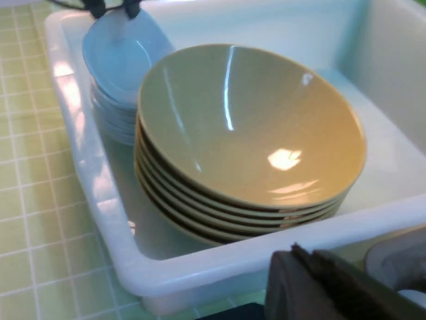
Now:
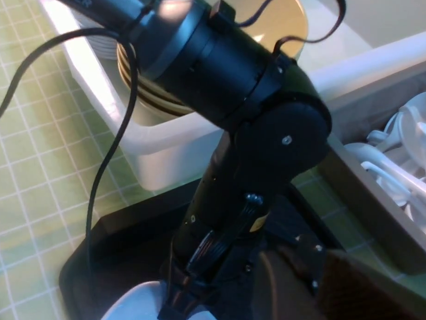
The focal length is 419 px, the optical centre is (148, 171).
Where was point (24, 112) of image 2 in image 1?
[24, 194]
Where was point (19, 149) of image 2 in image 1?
[9, 239]
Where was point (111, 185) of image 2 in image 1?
[108, 301]
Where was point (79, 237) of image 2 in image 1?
out of view
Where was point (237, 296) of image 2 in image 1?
out of view
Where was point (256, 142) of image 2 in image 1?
out of view
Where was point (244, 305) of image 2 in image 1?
out of view
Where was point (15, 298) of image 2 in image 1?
out of view
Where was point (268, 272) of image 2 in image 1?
on the gripper
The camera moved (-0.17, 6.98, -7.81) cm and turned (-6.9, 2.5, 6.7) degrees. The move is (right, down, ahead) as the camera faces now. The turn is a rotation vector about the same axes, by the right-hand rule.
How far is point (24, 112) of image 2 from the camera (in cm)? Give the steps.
Match in image 1: (24, 194)
Lens distortion: small
Corrected for the turn = (24, 194) rotated by (6.9, -2.5, -6.7) degrees = (5, 159)
Shift in y = 159 - 112 = 47 px
Pixels from centre = 159 - 171 = -12 px
Depth = (focal length × move down - pixels from centre × move ahead) / shift = (419 × 6.98 - (-12) × (-7.81)) / 47 = (2924.62 - 93.72) / 47 = 2830.9 / 47 = 60.2 cm
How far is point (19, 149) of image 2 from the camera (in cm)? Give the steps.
Match in image 1: (9, 239)
Lens distortion: small
Corrected for the turn = (9, 239) rotated by (6.9, -2.5, -6.7) degrees = (-3, 205)
Shift in y = 205 - 149 = 56 px
Pixels from centre = 205 - 171 = 34 px
Depth = (focal length × move down - pixels from centre × move ahead) / shift = (419 × 6.98 - 34 × (-7.81)) / 56 = (2924.62 - (-265.54)) / 56 = 3190.16 / 56 = 57.0 cm
